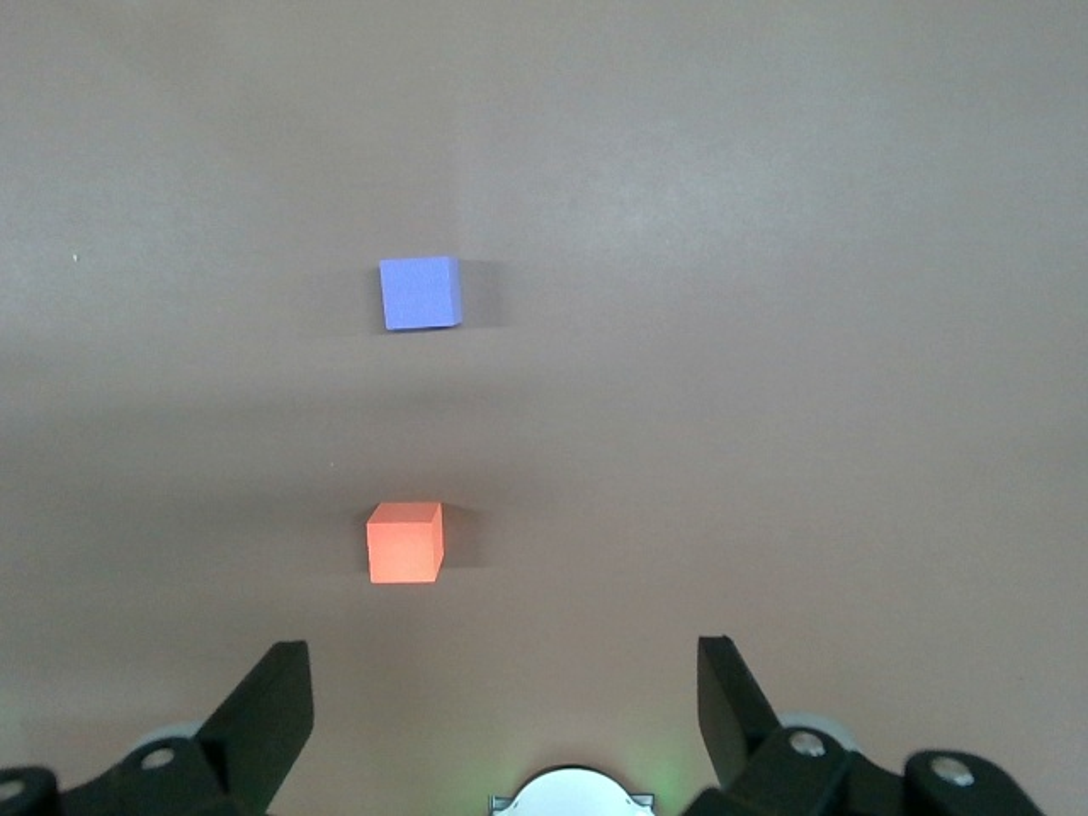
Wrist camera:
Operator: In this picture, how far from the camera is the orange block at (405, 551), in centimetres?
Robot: Its depth is about 62.5 centimetres.
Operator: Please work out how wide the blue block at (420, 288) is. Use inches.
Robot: Around 2.7 inches across.
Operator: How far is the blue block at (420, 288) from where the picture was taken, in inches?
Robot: Roughly 22.8 inches from the viewpoint.
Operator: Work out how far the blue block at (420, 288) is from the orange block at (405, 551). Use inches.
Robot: About 9.7 inches, straight-line.
